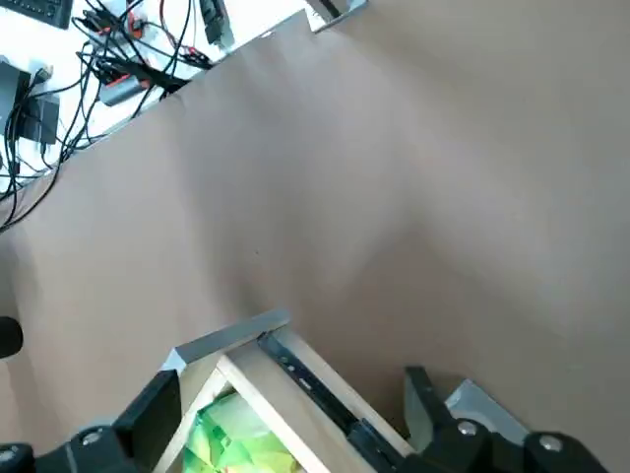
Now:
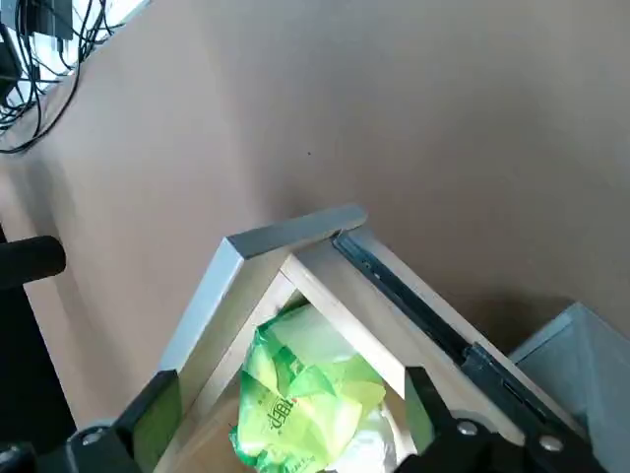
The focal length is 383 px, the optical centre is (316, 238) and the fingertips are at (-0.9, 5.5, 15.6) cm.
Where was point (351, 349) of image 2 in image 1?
[267, 427]
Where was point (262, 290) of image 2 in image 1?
[201, 383]
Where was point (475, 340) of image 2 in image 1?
[364, 416]
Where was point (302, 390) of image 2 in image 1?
[228, 460]
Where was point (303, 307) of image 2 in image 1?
[233, 394]
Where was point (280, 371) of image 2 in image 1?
[213, 445]
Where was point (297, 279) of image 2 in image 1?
[228, 374]
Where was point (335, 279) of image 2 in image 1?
[257, 373]
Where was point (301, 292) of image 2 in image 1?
[231, 383]
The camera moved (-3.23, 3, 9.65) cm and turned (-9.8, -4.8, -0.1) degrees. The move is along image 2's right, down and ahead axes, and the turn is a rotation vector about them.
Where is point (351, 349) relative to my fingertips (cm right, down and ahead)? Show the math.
Match in image 1: (267, 427)
Lens distortion: small
Corrected for the turn = (267, 427) rotated by (9.8, 4.8, 0.1) degrees = (301, 350)
Parallax in x = 301 - 351 = -50 px
Pixels from centre = 301 - 316 = -15 px
Depth = (focal length × move right - pixels from centre × move ahead) / parallax = (383 × (-3.23) - (-15) × 9.65) / (-50) = (-1237.09 - (-144.75)) / (-50) = -1092.34 / (-50) = 21.8 cm
Right of the camera = (x - centre x) × depth / focal length = (351 - 316) × 21.8 / 383 = 2.0 cm
Down from the camera = (y - centre y) × depth / focal length = (349 - 238) × 21.8 / 383 = 6.3 cm
Offset = (right, down, depth) - fingertips = (2.0, 6.3, 21.8) - (-0.9, 5.5, 15.6) = (2.9, 0.8, 6.2) cm
Between the fingers? no
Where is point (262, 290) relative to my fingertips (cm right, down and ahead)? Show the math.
Match in image 1: (201, 383)
Lens distortion: small
Corrected for the turn = (201, 383) rotated by (9.8, 4.8, 0.1) degrees = (240, 310)
Parallax in x = 240 - 262 = -22 px
Pixels from centre = 240 - 316 = -76 px
Depth = (focal length × move right - pixels from centre × move ahead) / parallax = (383 × (-3.23) - (-76) × 9.65) / (-22) = (-1237.09 - (-733.4)) / (-22) = -503.69 / (-22) = 22.9 cm
Right of the camera = (x - centre x) × depth / focal length = (262 - 316) × 22.9 / 383 = -3.2 cm
Down from the camera = (y - centre y) × depth / focal length = (290 - 238) × 22.9 / 383 = 3.1 cm
Offset = (right, down, depth) - fingertips = (-3.2, 3.1, 22.9) - (-0.9, 5.5, 15.6) = (-2.3, -2.4, 7.3) cm
Between the fingers? no
